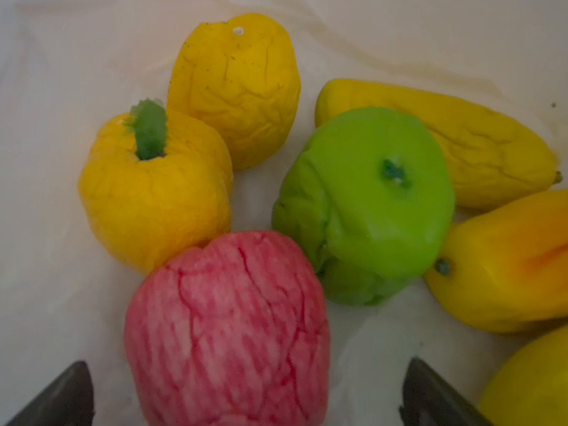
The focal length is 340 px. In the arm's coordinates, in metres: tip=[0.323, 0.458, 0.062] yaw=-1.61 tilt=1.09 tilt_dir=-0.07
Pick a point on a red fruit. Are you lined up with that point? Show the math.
Red fruit: at (228, 336)
Spot straight below the gripper: (250, 374)
Offset right in the picture: about -0.006 m
Offset up in the picture: about 0.007 m
Picture right, in the arm's axes = (cos(yaw), sin(yaw)) = (cos(-1.61), sin(-1.61)) = (-0.039, -0.999)
Picture up, in the arm's axes = (-sin(yaw), cos(yaw)) = (0.999, -0.039)
Move = offset right * picture right + offset up * picture up = -0.006 * (-0.039, -0.999) + 0.007 * (0.999, -0.039) = (0.007, 0.006) m
New position = tip + move = (0.323, 0.458) + (0.007, 0.006) = (0.330, 0.464) m
Distance to move = sqrt(0.007^2 + 0.006^2) = 0.009 m
Lined up (within 0.02 m)? 0.009 < 0.02, so yes
